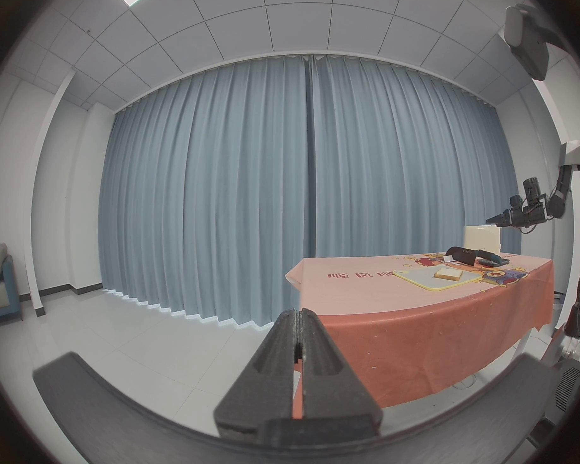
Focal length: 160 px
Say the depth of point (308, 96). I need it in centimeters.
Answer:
Around 126.9 cm.
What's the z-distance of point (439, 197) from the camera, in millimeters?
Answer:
Around 1172 mm.
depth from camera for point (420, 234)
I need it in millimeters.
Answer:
Around 1226 mm.
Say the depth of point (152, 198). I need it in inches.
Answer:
Around 55.4 in.
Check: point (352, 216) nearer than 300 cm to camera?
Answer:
Yep.
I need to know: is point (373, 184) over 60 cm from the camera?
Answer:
Yep.
